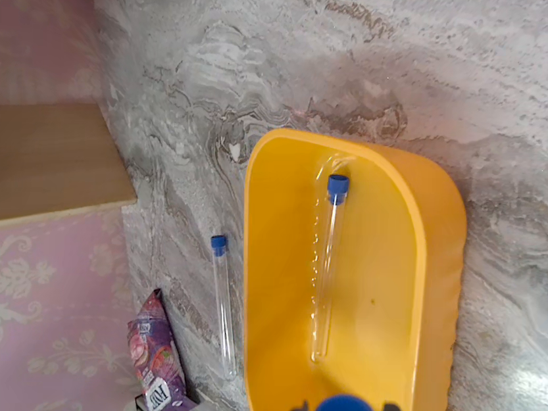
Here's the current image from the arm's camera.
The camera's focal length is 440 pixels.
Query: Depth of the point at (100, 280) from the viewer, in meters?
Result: 0.830 meters
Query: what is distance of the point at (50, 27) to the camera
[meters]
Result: 0.771 meters
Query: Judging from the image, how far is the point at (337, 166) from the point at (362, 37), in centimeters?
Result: 9.1 centimeters
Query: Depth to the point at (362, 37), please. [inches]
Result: 12.1 inches
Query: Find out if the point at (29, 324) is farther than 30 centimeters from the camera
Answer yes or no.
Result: yes
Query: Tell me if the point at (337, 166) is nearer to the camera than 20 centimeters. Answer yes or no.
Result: no
